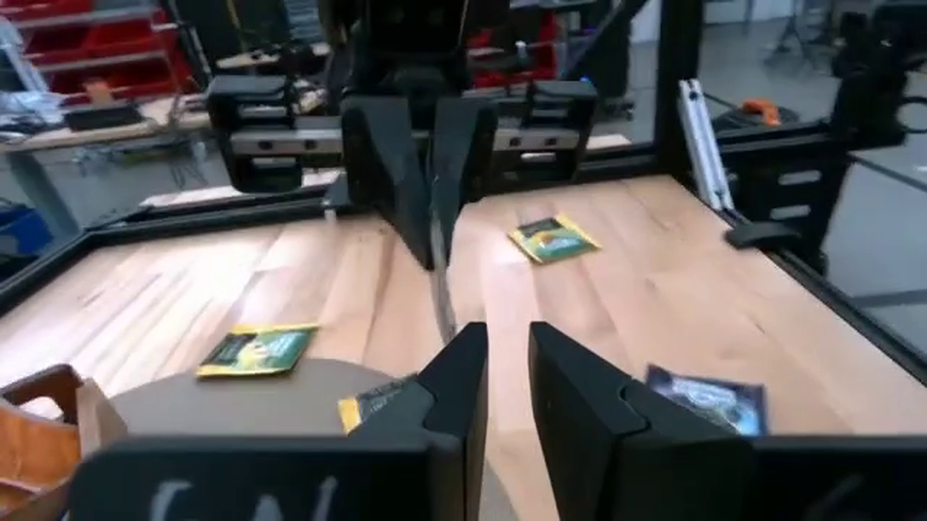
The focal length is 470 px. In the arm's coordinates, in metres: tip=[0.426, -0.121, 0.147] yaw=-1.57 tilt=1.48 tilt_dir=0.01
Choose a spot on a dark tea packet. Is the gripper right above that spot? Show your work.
Dark tea packet: at (729, 403)
Where the gripper would land: below the picture
Error right in the picture ~ 0.124 m
Error up in the picture ~ 0.112 m
Picture right, in the arm's axes = (cos(yaw), sin(yaw)) = (cos(-1.57), sin(-1.57)) = (0.001, -1.000)
Picture up, in the arm's axes = (-sin(yaw), cos(yaw)) = (1.000, 0.001)
Move = error right * picture right + error up * picture up = 0.124 * (0.001, -1.000) + 0.112 * (1.000, 0.001) = (0.112, -0.124) m
Goal = tip + move = (0.426, -0.121) + (0.112, -0.124) = (0.538, -0.245) m
Length of the move = sqrt(0.112**2 + (-0.124)**2) = 0.167 m
Lined up (within 0.02 m)? 0.167 >= 0.02, so no
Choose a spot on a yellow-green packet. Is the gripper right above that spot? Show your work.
Yellow-green packet: at (552, 239)
Where the gripper would land: below the picture
Error right in the picture ~ 0.059 m
Error up in the picture ~ 0.331 m
Picture right, in the arm's axes = (cos(yaw), sin(yaw)) = (cos(-1.57), sin(-1.57)) = (0.001, -1.000)
Picture up, in the arm's axes = (-sin(yaw), cos(yaw)) = (1.000, 0.001)
Move = error right * picture right + error up * picture up = 0.059 * (0.001, -1.000) + 0.331 * (1.000, 0.001) = (0.331, -0.059) m
Goal = tip + move = (0.426, -0.121) + (0.331, -0.059) = (0.757, -0.180) m
Length of the move = sqrt(0.331**2 + (-0.059)**2) = 0.336 m
Lined up (within 0.02 m)? 0.336 >= 0.02, so no
